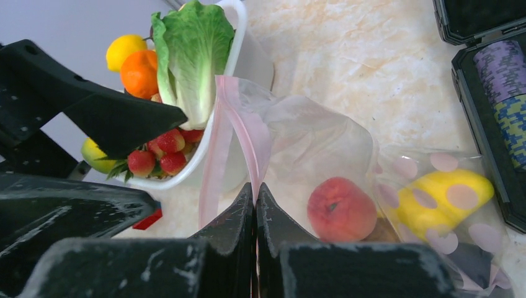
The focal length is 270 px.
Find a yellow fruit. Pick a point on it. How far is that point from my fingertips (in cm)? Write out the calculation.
Where the fingertips would meet: at (256, 188), depth ≈ 14.9 cm
Yellow fruit: at (130, 43), depth ≈ 50.9 cm
Ahead = object depth − fingertip depth = 50.9 − 14.9 = 36.0 cm
Right of the fingertips ≈ -25.0 cm
Down from the fingertips ≈ -22.5 cm
Total distance = √(ahead² + right² + down²) = √(36.0² + (-25.0)² + (-22.5)²) = 49.3 cm
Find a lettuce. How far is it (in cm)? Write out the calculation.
Position in the image: (194, 30)
Edges: (158, 69), (226, 61)
Size in pixels = √((226 − 158)² + (69 − 61)²) = 68 px
Actual size ≈ 9.7 cm
Distance from the camera = focal length × actual size / size in pixels = 270 × 9.7 / 68 = 38.5 cm
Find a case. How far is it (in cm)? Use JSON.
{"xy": [477, 23], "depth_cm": 31.2}
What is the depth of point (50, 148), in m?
0.19
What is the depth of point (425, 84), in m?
0.38
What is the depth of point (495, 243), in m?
0.27
